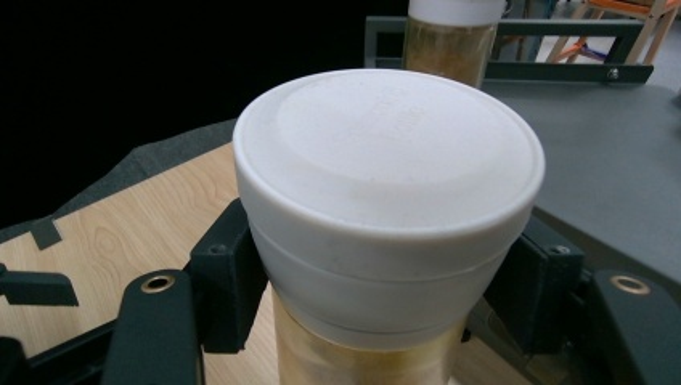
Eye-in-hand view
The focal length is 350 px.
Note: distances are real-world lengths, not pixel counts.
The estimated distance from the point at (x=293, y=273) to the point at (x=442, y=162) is 37 mm.
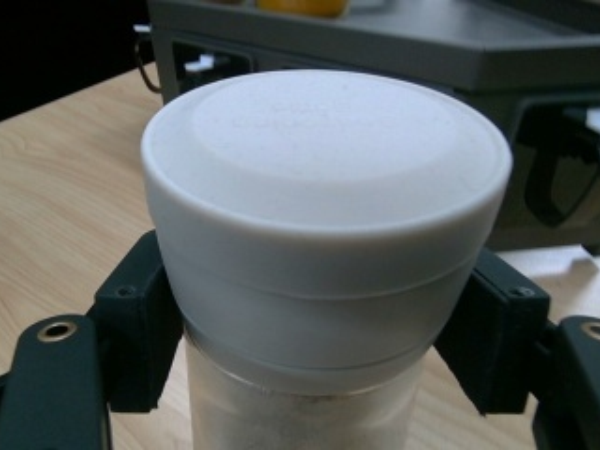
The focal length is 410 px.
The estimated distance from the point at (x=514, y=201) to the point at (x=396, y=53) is 130 mm.
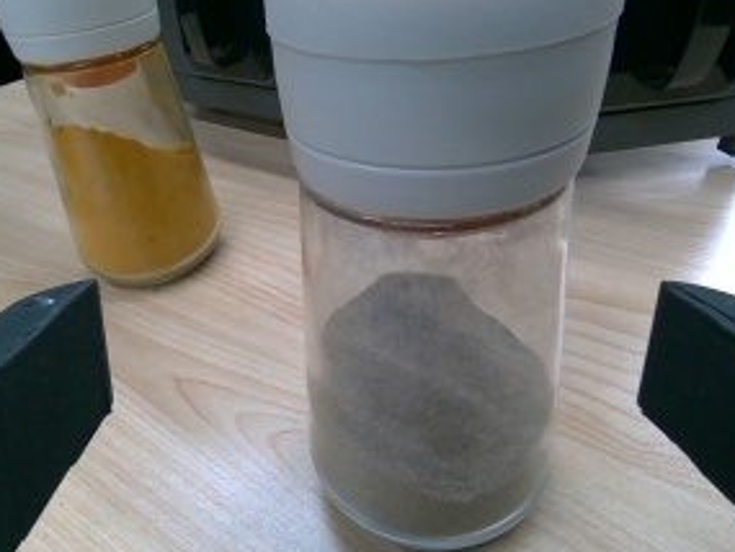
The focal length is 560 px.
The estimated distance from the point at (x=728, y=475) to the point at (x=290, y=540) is 121 mm.
